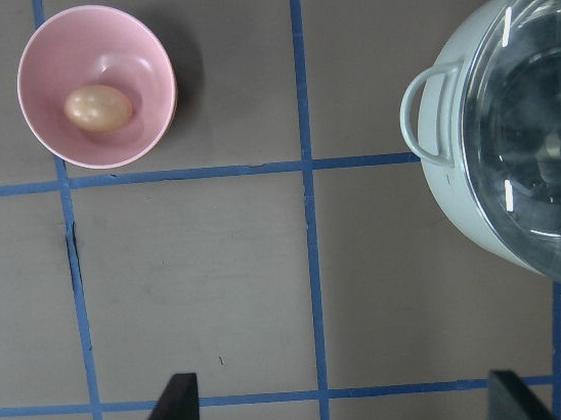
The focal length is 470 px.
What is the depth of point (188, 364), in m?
0.490
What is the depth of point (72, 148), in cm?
41.8
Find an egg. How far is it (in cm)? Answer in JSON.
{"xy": [96, 108], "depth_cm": 41.9}
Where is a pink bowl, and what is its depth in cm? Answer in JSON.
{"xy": [87, 45], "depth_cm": 42.5}
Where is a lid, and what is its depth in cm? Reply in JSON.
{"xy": [544, 114], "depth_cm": 41.2}
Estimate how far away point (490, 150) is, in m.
0.414
